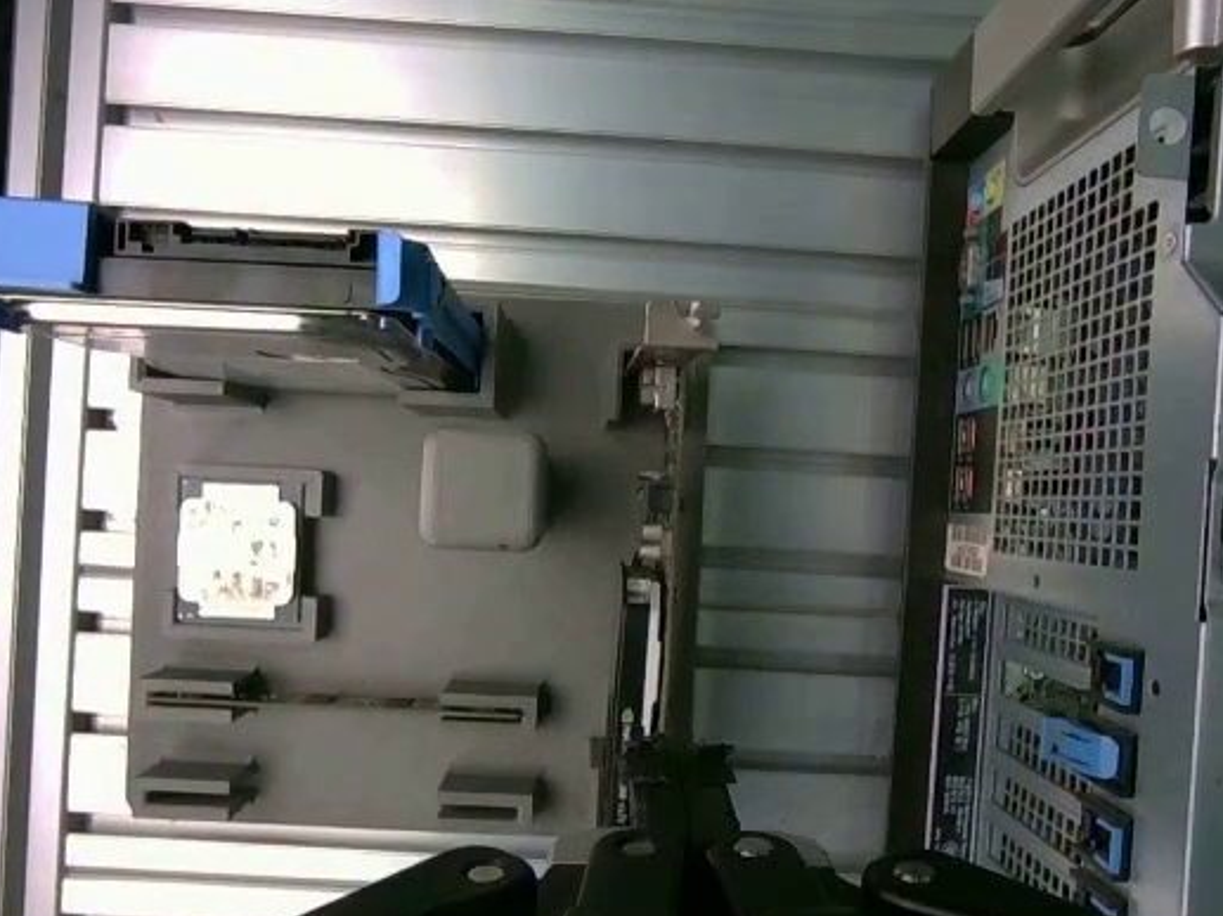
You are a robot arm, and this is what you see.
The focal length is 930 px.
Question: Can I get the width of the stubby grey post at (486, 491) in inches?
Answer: 1.2

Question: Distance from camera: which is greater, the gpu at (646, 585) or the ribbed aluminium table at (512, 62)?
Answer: ribbed aluminium table

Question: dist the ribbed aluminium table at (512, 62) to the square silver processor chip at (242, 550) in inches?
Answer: 8.5

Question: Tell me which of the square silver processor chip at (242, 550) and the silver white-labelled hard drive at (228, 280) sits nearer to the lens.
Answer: silver white-labelled hard drive

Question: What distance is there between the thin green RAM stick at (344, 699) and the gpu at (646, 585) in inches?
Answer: 5.3

